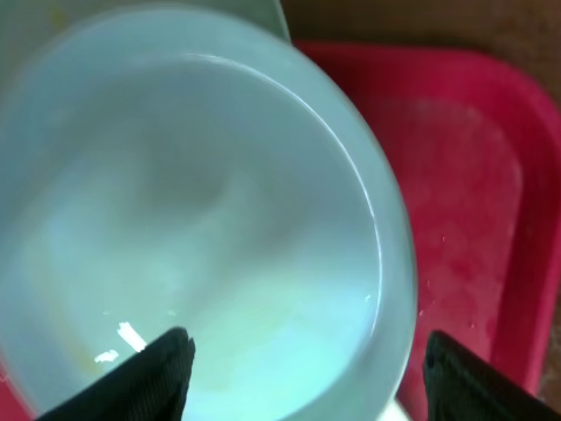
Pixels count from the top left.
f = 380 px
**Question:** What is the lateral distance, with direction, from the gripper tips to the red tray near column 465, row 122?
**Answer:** 68 millimeters right

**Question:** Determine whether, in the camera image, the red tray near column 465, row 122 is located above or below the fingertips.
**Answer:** Above

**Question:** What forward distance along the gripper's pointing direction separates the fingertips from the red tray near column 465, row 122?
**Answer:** 92 millimeters

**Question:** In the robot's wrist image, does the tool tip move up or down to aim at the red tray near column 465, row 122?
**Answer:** Up

